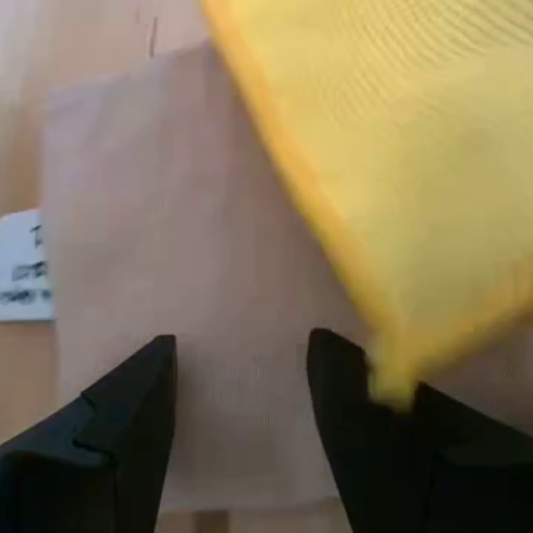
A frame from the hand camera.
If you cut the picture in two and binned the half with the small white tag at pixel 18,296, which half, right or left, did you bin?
Left
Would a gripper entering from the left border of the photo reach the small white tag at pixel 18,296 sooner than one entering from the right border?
Yes
